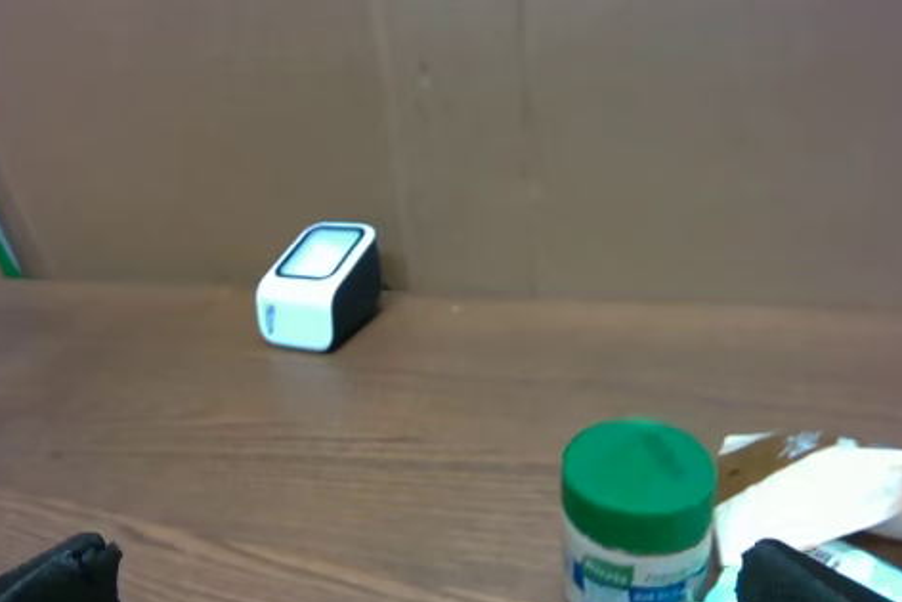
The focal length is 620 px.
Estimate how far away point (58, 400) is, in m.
0.564
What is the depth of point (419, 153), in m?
0.620
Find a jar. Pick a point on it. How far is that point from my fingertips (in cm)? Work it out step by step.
Where the fingertips would meet: at (442, 568), depth ≈ 9.5 cm
Jar: at (637, 494), depth ≈ 25.2 cm
Forward = object depth - fingertip depth = 25.2 - 9.5 = 15.7 cm
Right of the fingertips ≈ 7.9 cm
Down from the fingertips ≈ 2.8 cm
Straight-line distance = sqrt(forward^2 + right^2 + down^2) = sqrt(15.7^2 + 7.9^2 + 2.8^2) = 17.8 cm
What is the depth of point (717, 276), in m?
0.571
